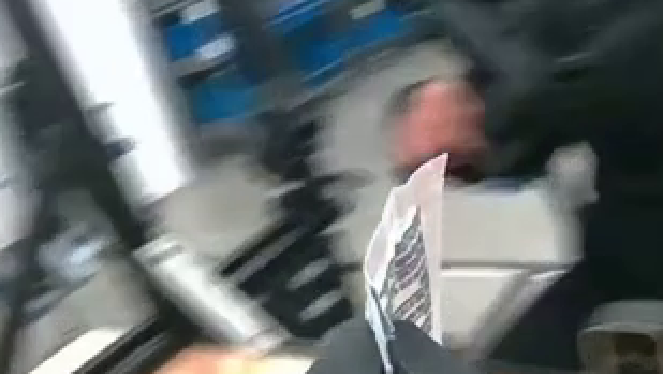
Please tell me the depth of pixel (466, 99) as seen from the camera. Answer in centimeters. Answer in a sentence. The z-distance from the camera to pixel (466, 99) is 53 cm.
So how far away from us is pixel (593, 347) in this picture? Answer in centimeters. Answer in a sentence. The image puts pixel (593, 347) at a depth of 38 cm.
How far is pixel (466, 99) to pixel (282, 259)? Answer in centimeters. Tell me briefly. Straight-line distance, pixel (466, 99) to pixel (282, 259): 30 cm.
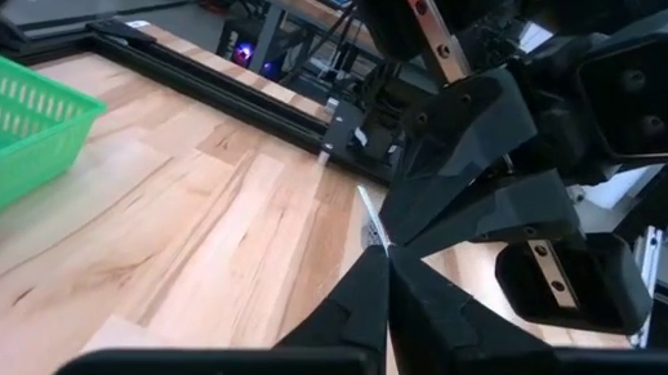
Please tell me the depth of pixel (72, 9) as seen from the camera. Answer in centimeters. Answer in a sentence. The z-distance from the camera to pixel (72, 9) is 275 cm.
So how far away from us is pixel (512, 231) in this picture? Answer in centimeters. Answer in a sentence. The image puts pixel (512, 231) at a depth of 17 cm.
How far is pixel (25, 96) to pixel (89, 250)? Answer in centimeters. Tell me briefly. Straight-line distance, pixel (25, 96) to pixel (89, 250): 14 cm.
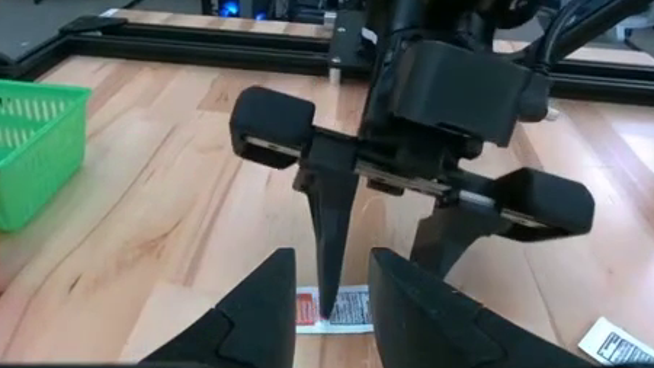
Please tell me the depth of pixel (361, 325) as seen from the camera. Answer in centimeters. Answer in a sentence. The z-distance from the camera to pixel (361, 325) is 25 cm.
So how far away from us is pixel (74, 259) in this picture? Answer in centimeters. Answer in a sentence. The image puts pixel (74, 259) at a depth of 27 cm.
How far is pixel (494, 192) to pixel (361, 325)? Answer in centimeters. Tell me briefly. Straight-line distance, pixel (494, 192) to pixel (361, 325): 10 cm.
